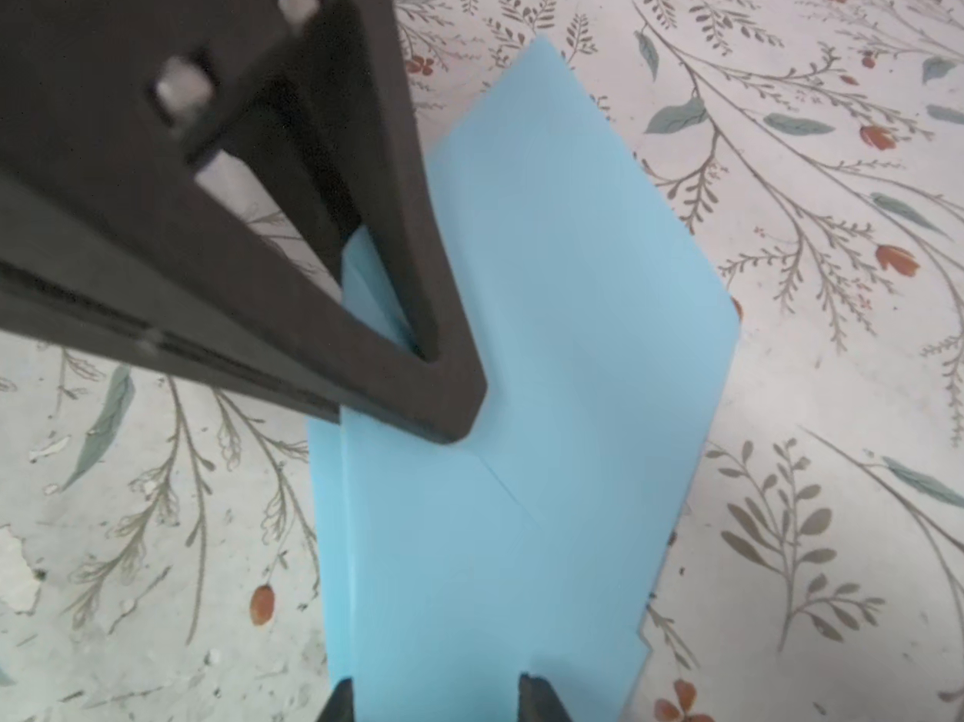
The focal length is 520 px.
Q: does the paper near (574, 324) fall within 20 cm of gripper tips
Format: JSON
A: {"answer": true}
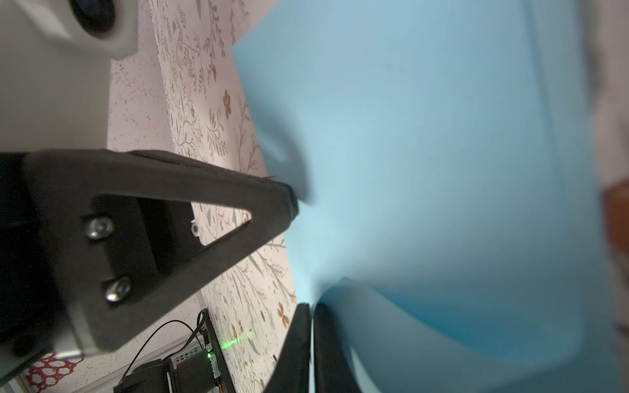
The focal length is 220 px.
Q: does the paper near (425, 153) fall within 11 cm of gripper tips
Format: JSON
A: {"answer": true}
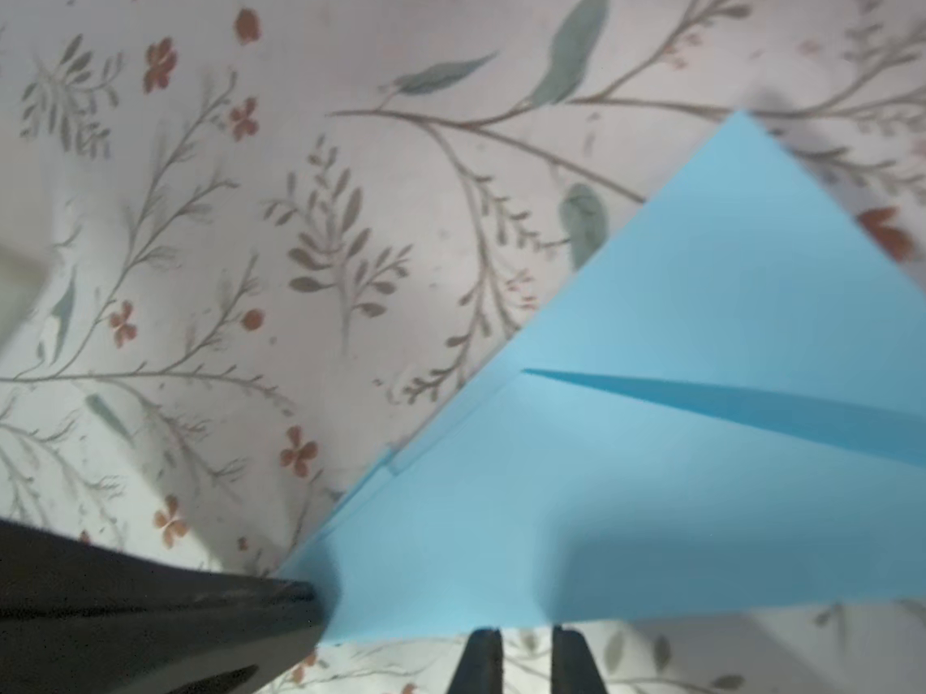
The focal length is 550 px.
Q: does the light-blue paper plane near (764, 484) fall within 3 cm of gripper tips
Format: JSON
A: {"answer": false}
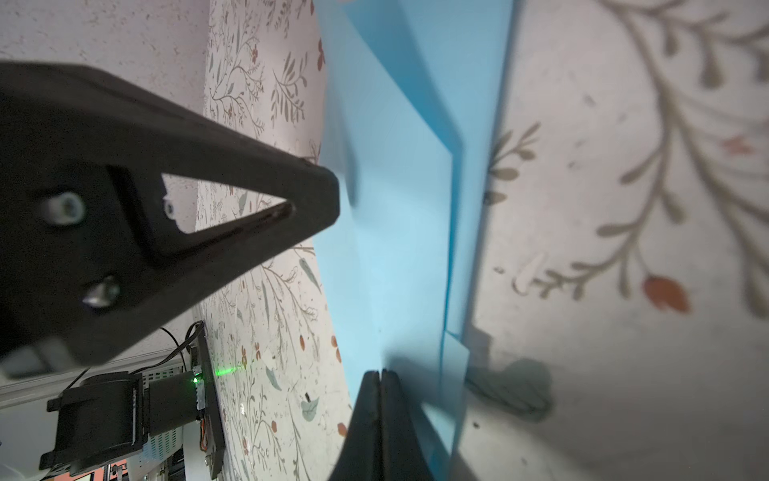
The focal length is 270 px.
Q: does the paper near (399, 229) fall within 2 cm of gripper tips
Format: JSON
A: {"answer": false}
